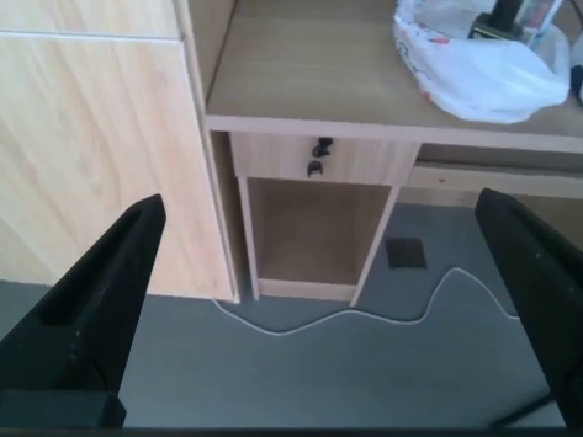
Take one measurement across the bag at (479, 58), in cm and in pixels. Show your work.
Real size ~ 24.6 cm
Edges: (403, 58), (568, 58)
Size in the image = 568 - 403 = 165 px
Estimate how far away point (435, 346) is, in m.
1.10
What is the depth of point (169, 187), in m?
0.71
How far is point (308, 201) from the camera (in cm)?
118.9
